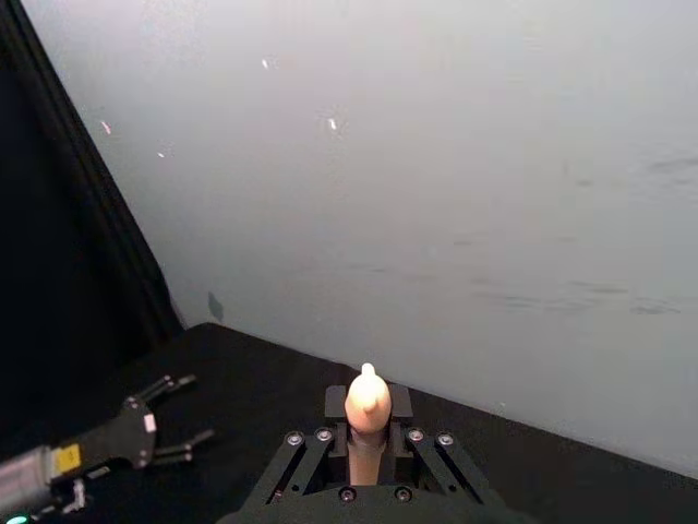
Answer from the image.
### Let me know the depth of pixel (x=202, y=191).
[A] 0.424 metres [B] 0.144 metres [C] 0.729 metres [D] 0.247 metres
[C]

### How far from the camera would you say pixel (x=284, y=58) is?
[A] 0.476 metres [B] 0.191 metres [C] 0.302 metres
[A]

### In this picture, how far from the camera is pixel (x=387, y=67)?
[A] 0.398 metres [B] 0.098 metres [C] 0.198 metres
[A]

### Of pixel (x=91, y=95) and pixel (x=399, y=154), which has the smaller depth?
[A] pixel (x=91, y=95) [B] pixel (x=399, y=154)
[B]

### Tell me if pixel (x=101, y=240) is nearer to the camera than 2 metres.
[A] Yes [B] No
[A]

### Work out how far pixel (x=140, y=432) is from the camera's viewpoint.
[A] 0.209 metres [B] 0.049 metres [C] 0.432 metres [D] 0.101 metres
[C]

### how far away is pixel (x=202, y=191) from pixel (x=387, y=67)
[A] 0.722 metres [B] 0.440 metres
[B]

